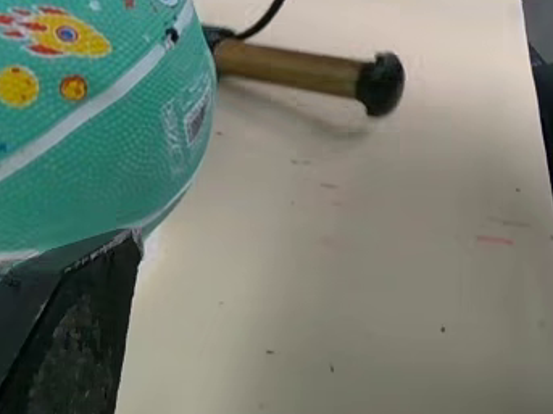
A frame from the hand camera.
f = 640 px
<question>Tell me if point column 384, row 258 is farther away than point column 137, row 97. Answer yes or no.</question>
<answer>yes</answer>
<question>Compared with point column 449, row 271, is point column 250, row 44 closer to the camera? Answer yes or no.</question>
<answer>no</answer>
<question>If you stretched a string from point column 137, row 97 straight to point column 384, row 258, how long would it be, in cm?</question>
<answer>15.4 centimetres</answer>
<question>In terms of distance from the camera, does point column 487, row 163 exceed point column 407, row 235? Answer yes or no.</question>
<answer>yes</answer>
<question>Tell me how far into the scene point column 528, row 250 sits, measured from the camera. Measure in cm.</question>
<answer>33.1 centimetres</answer>
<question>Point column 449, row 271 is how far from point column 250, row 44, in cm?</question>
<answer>24.2 centimetres</answer>
